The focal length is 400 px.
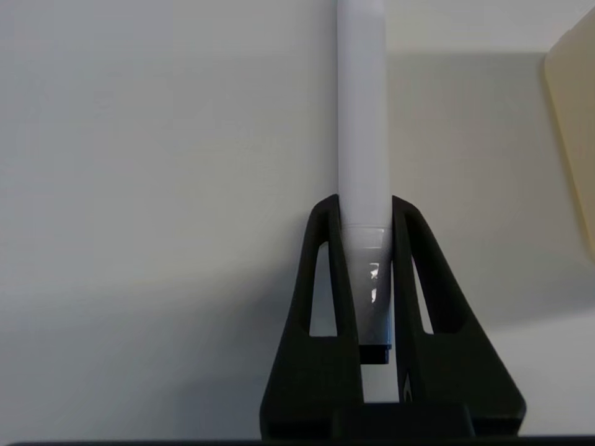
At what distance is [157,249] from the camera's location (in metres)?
0.130

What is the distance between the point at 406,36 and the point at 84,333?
0.158 metres

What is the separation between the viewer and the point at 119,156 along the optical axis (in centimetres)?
13.6

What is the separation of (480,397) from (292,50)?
133 mm

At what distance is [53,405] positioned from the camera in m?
0.117

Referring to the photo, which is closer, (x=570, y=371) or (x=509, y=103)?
(x=570, y=371)

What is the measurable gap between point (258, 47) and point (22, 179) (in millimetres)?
89

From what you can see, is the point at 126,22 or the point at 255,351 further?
the point at 126,22

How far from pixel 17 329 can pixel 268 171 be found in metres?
0.086

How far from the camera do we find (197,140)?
0.458 ft

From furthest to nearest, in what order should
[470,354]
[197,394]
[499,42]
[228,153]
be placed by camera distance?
1. [499,42]
2. [228,153]
3. [197,394]
4. [470,354]

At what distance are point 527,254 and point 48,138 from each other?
0.171 meters

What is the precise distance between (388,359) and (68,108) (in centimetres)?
12.8

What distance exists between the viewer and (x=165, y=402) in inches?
4.67

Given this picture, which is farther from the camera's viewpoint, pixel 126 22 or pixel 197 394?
pixel 126 22

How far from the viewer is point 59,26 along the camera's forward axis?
0.144m

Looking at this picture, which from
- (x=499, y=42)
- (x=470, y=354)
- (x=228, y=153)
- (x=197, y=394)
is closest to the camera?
(x=470, y=354)

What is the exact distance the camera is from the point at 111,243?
129 millimetres

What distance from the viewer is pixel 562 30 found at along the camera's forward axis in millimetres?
169

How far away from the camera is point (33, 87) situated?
13.8 cm

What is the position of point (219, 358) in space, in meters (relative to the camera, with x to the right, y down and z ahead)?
(-0.023, 0.041, 0.122)

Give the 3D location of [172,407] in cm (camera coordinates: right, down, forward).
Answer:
(-3.6, 5.4, 11.8)

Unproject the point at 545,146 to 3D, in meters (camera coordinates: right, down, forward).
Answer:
(0.101, -0.031, 0.152)
